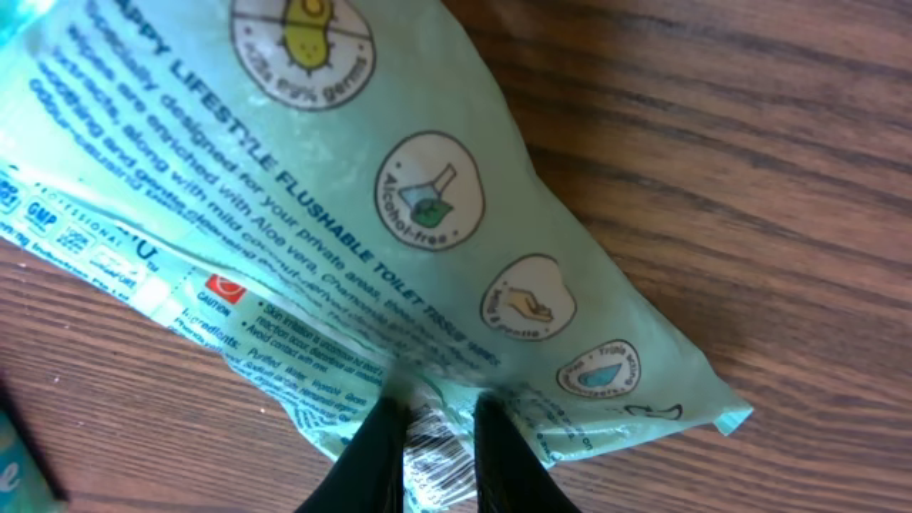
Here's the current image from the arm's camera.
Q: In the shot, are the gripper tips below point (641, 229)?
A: Yep
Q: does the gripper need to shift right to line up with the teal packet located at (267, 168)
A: Nope
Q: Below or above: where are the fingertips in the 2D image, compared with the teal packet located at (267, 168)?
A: Below
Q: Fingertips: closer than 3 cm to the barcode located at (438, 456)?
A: Yep
